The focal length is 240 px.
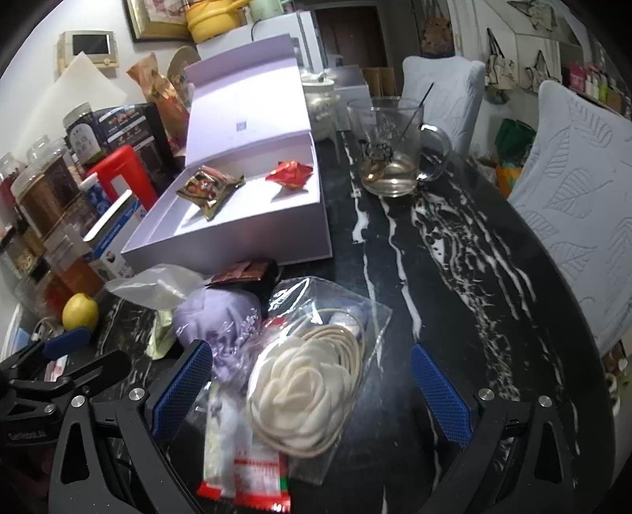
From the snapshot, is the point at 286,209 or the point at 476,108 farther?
the point at 476,108

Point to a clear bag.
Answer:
[304, 379]

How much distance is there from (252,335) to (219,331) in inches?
0.82

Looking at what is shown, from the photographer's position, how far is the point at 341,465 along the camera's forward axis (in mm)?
106

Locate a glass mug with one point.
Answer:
(391, 158)

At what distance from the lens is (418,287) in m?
0.18

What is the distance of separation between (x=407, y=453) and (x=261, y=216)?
19.4 centimetres

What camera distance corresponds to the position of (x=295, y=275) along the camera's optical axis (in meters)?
0.21

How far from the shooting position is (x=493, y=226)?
0.21 metres

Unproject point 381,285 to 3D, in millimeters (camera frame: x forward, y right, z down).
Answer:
(189, 56, 12)

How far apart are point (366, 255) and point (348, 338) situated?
9.4 centimetres

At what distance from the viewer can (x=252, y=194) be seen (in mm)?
333

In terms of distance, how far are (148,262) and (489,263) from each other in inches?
13.21

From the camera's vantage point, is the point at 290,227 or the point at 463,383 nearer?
the point at 463,383

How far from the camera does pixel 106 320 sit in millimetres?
225

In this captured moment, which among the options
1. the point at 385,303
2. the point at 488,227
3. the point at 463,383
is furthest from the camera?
the point at 488,227

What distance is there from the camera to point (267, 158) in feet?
1.17

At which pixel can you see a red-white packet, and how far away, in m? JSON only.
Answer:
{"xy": [253, 474], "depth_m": 0.100}

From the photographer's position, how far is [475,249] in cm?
19.3

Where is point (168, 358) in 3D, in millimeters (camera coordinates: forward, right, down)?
(177, -125, 77)
